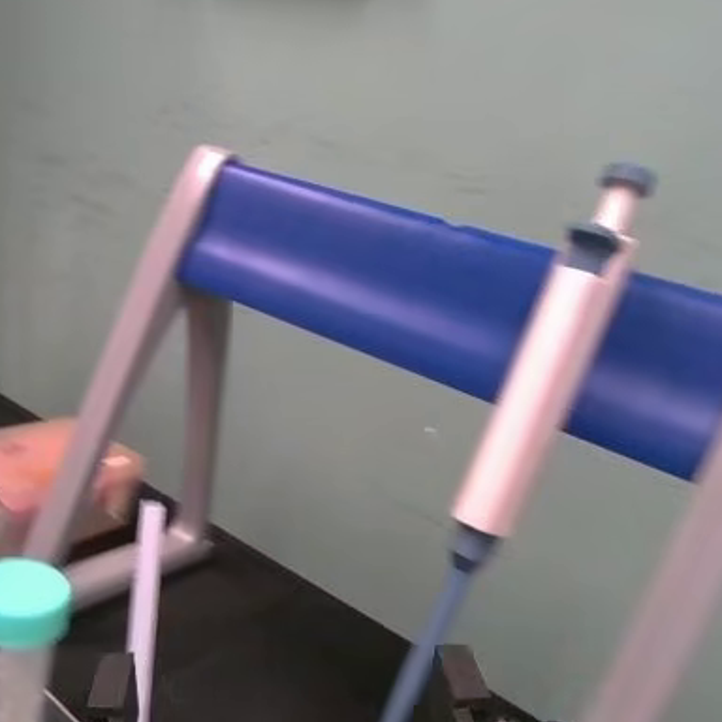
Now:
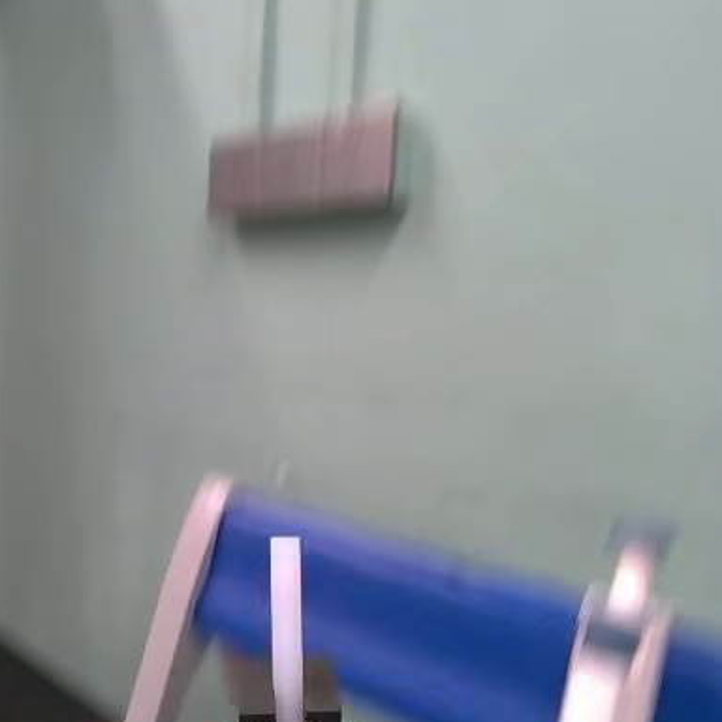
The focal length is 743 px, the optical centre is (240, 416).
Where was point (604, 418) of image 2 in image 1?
[548, 193]
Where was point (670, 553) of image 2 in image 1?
hidden
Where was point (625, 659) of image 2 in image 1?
[599, 260]
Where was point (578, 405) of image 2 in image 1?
[527, 178]
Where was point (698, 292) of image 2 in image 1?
[664, 76]
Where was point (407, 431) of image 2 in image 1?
[357, 192]
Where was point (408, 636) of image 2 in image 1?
[394, 279]
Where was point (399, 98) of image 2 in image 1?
out of view
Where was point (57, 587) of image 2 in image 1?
out of view
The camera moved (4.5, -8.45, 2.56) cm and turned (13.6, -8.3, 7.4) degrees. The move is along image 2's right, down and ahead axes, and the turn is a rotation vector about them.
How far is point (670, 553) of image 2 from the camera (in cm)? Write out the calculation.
Same point in image 1: hidden, so can't triangulate
Depth by eye ≈ 57.8 cm
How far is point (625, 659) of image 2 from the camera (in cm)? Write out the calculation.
Same point in image 1: (599, 260)
Lens distortion: small
Corrected for the turn = (599, 260) rotated by (-13.6, 8.3, -7.4) degrees = (716, 379)
Disparity in y = 379 - 659 = -280 px
Pixels from centre = 379 - 416 = -37 px
Depth = (focal length × move down - pixels from centre × move ahead) / disparity = (743 × (-8.45) - (-37) × 2.56) / (-280) = (-6278.35 - (-94.72)) / (-280) = -6183.63 / (-280) = 22.1 cm
